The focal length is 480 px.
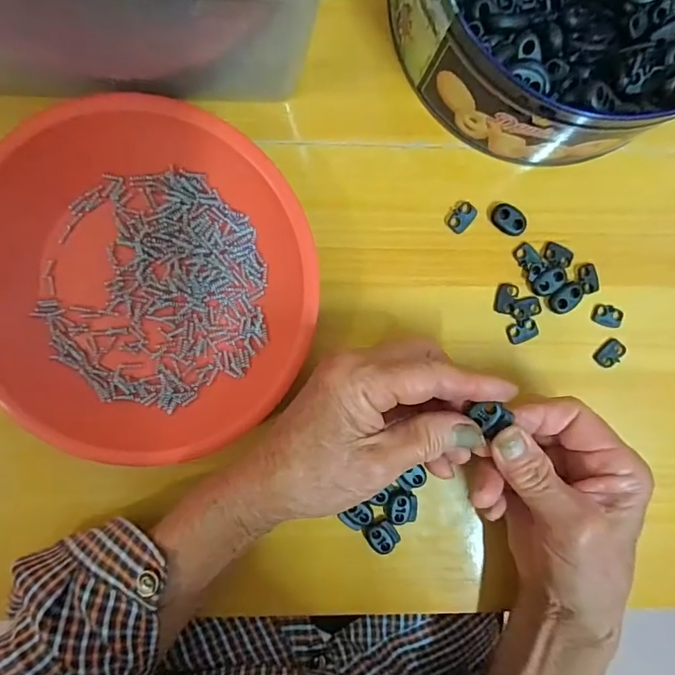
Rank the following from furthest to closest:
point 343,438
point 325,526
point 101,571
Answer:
1. point 325,526
2. point 101,571
3. point 343,438

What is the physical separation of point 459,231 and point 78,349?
23.8cm

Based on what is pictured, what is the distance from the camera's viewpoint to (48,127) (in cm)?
24.8

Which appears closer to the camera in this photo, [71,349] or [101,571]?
[101,571]

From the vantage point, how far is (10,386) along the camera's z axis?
25.6 centimetres

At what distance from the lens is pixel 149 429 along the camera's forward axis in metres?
0.275

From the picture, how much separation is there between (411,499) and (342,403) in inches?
4.66

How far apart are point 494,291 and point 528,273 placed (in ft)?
0.073

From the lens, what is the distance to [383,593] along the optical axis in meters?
0.323

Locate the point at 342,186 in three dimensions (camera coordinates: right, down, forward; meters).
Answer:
(0.003, -0.091, 0.289)

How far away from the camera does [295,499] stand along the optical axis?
22.1cm

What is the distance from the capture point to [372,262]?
0.949 feet

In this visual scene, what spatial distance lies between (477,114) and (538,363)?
15.0cm

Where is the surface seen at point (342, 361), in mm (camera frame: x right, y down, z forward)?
(2, 12, 227)

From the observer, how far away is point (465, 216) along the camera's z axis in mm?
287

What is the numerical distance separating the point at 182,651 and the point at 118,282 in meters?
0.247

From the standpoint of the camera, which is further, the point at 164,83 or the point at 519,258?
the point at 519,258

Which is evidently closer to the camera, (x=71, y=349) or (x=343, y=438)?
(x=343, y=438)

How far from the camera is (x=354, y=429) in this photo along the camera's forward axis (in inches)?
8.76

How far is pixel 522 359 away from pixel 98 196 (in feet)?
0.891

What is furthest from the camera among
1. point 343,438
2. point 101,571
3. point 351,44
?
point 351,44

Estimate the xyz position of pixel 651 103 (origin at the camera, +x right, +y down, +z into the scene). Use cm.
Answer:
(15.5, -11.5, 24.1)

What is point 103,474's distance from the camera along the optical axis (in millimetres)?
392
